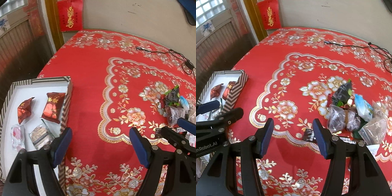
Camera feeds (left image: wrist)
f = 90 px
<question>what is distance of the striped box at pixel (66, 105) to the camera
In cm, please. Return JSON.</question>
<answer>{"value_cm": 18.3}</answer>
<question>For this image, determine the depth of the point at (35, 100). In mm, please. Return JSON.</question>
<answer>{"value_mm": 213}</answer>
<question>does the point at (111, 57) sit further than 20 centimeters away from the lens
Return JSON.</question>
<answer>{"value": true}</answer>
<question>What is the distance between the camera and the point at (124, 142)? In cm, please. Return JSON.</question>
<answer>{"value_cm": 17.2}</answer>
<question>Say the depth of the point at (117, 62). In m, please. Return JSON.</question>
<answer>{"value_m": 0.291}</answer>
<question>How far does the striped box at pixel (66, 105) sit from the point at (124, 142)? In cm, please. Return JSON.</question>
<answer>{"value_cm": 14.4}</answer>
